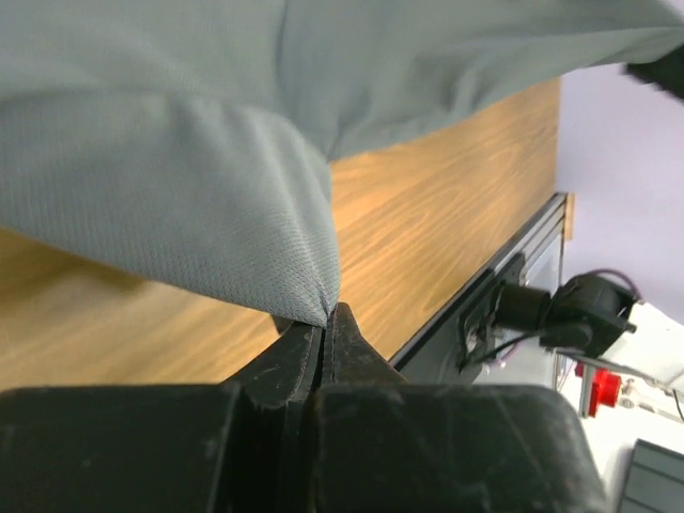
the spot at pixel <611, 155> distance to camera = 68 cm
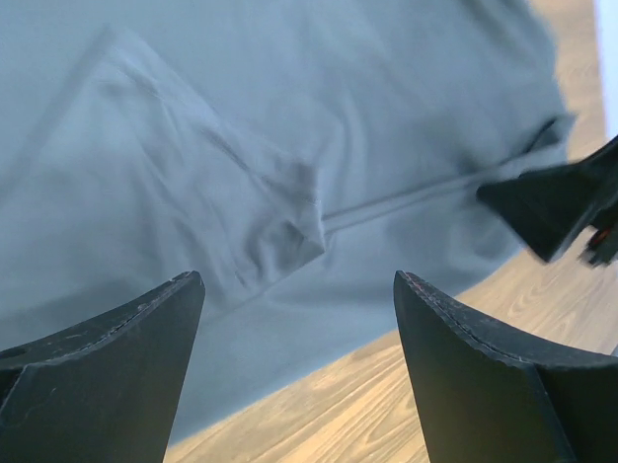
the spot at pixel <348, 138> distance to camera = 26 cm
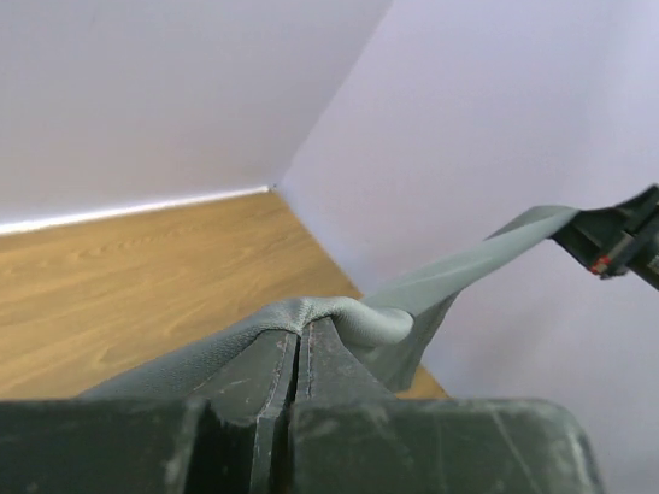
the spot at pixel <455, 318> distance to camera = 96 cm
